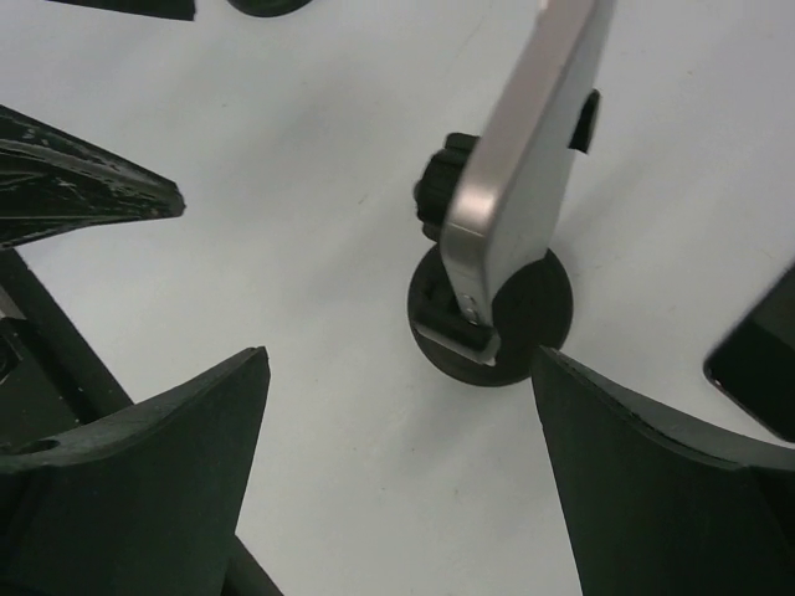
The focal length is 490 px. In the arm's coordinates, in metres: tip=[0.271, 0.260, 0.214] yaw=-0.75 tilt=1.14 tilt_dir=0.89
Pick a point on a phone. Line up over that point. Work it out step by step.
Phone: pixel (752, 366)
Spot straight below the gripper: (450, 393)
Error right in the picture ≈ 0.190 m
Error up in the picture ≈ 0.012 m
Picture right, in the arm's axes = (cos(yaw), sin(yaw)) = (cos(-0.75), sin(-0.75)) = (0.732, -0.682)
Picture up, in the arm's axes = (-sin(yaw), cos(yaw)) = (0.682, 0.732)
Move = error right × picture right + error up × picture up = 0.190 × (0.732, -0.682) + 0.012 × (0.682, 0.732) = (0.147, -0.121) m
Goal = tip + move = (0.271, 0.260) + (0.147, -0.121) = (0.418, 0.139) m
Distance to move = √(0.147² + (-0.121)²) = 0.190 m
Already lined up (within 0.02 m)? 0.190 ≥ 0.02, so no
